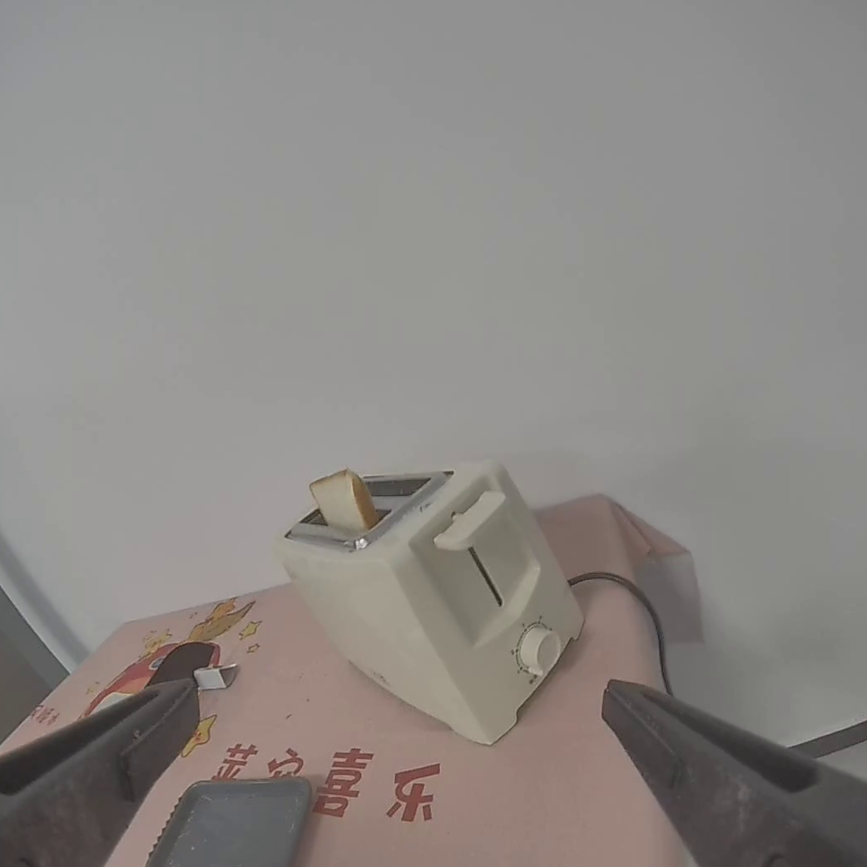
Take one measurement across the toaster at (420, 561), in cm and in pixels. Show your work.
Physical span: about 21.1 cm
Edge pixels: (314, 484), (556, 661)
Span in pixels = sqrt((556 - 314)^2 + (661 - 484)^2) = 300 px
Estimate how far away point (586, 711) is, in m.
0.249
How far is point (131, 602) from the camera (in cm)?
91.3
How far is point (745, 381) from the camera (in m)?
0.368
